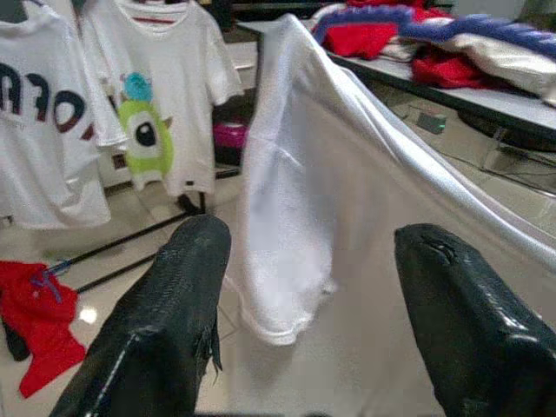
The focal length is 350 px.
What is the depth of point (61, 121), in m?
0.74
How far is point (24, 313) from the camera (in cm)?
89.7
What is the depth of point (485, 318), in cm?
6.2
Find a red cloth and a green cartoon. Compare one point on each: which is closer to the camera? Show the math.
Red cloth: pixel (31, 310), depth ≈ 90.1 cm
Green cartoon: pixel (149, 152), depth ≈ 103.7 cm
Compare the depths: 90.1 < 103.7
Closer to the camera: red cloth
